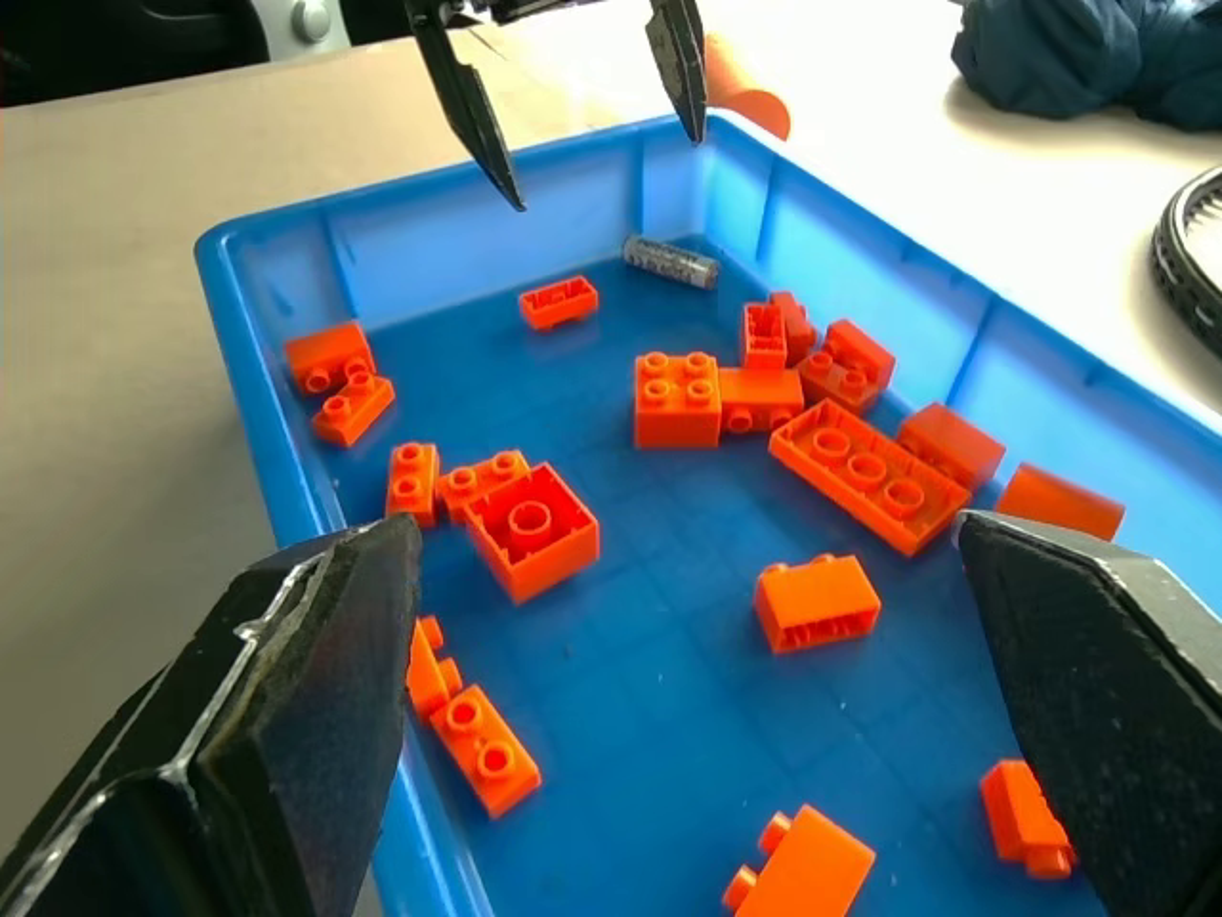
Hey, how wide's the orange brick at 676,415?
approx. 0.030 metres
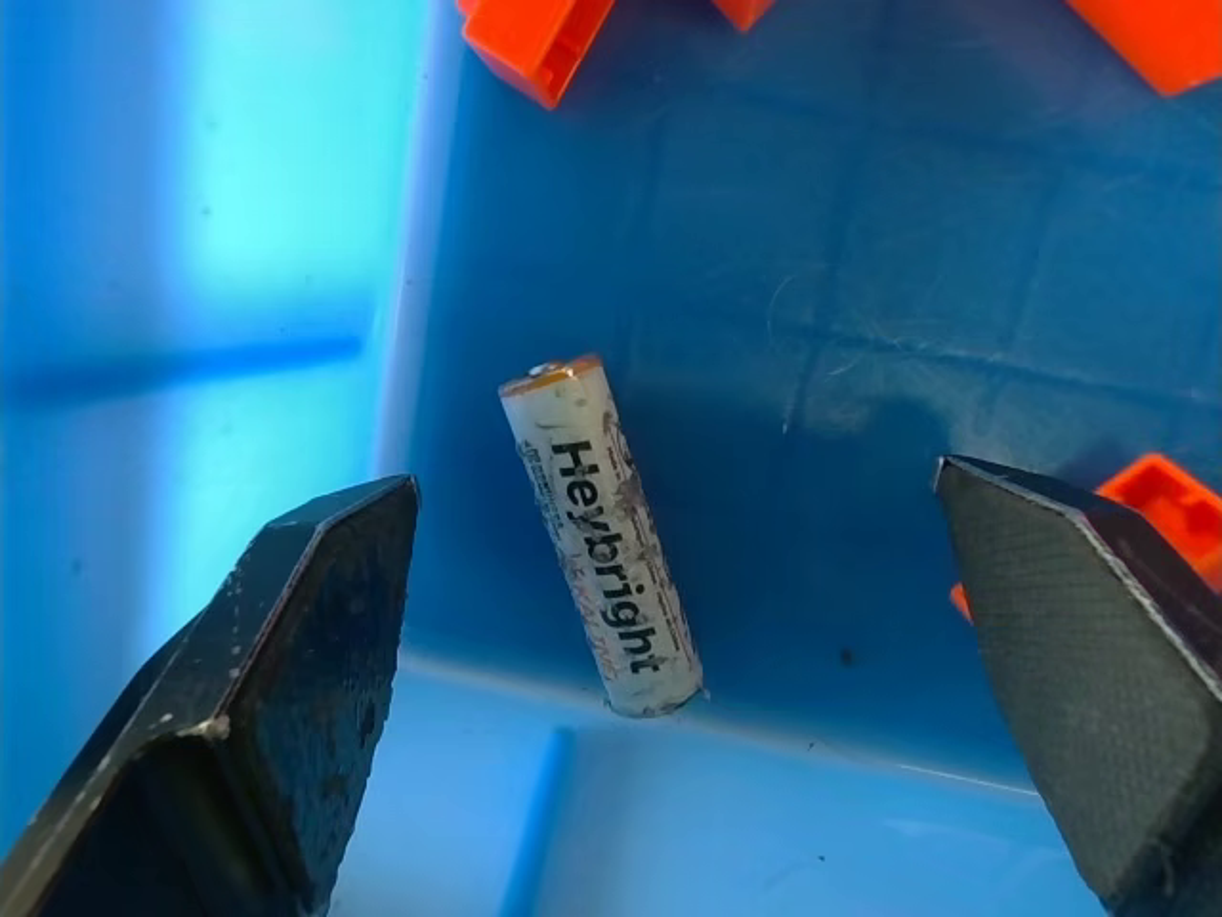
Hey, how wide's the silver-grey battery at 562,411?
approx. 0.014 metres
